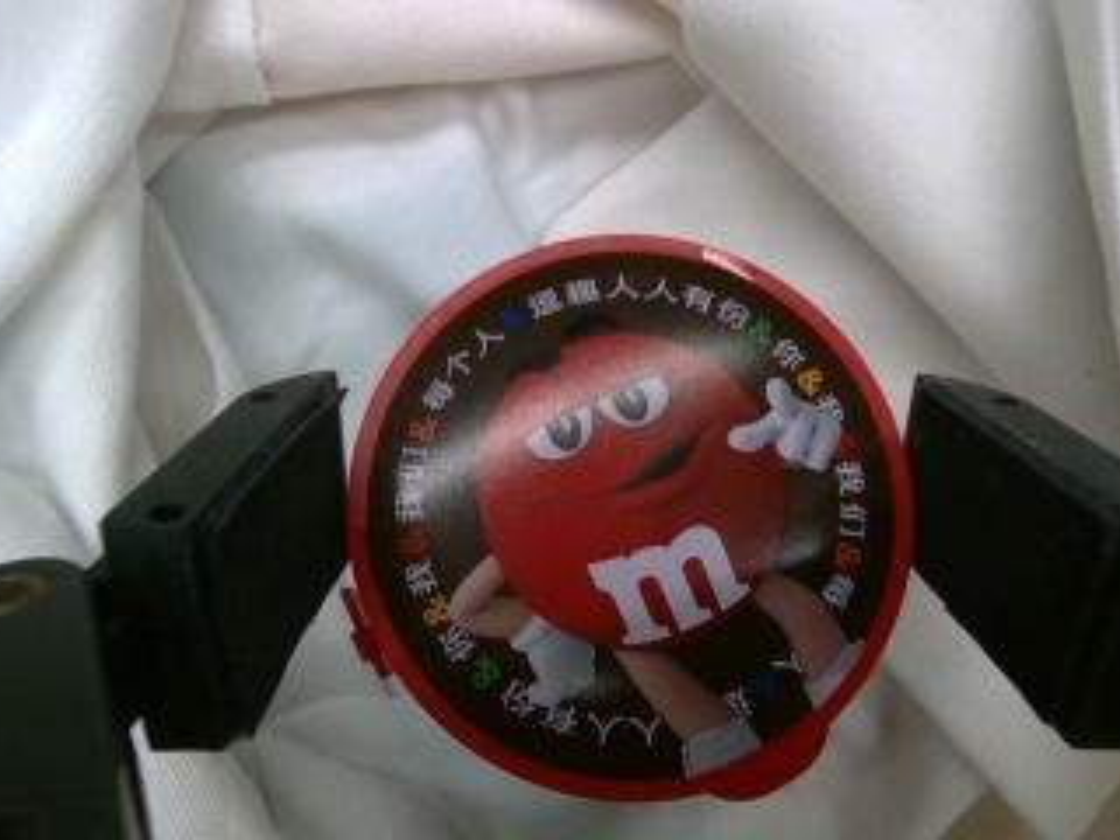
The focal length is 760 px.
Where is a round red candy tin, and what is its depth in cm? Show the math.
Position in the image: (631, 516)
Edge pixels: (350, 510), (910, 527)
Apparent size = sqrt((910 - 350)^2 + (527 - 510)^2) = 560 px
Physical size ≈ 6.2 cm
Distance = focal length * physical size / apparent size = 760 * 6.2 / 560 = 8.4 cm
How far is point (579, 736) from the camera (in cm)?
8.0
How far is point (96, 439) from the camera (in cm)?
13.0
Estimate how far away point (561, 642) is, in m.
0.082
